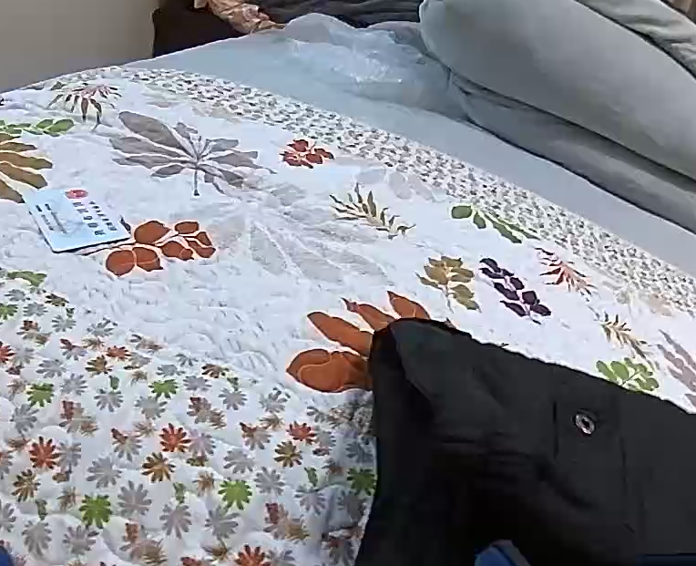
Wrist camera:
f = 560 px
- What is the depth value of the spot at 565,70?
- I'd estimate 0.897 meters.
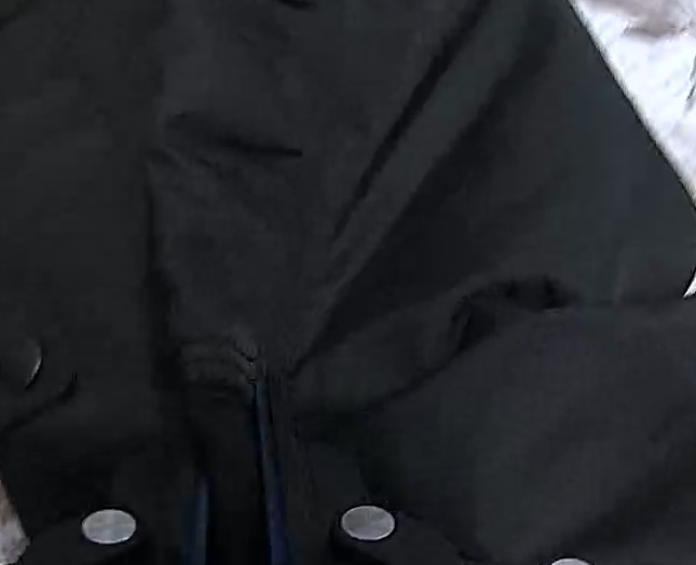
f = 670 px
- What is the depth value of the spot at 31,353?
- I'd estimate 0.163 meters.
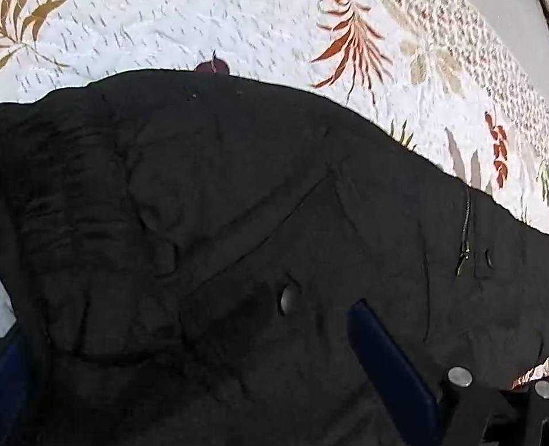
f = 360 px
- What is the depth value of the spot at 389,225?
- I'd estimate 0.212 meters.
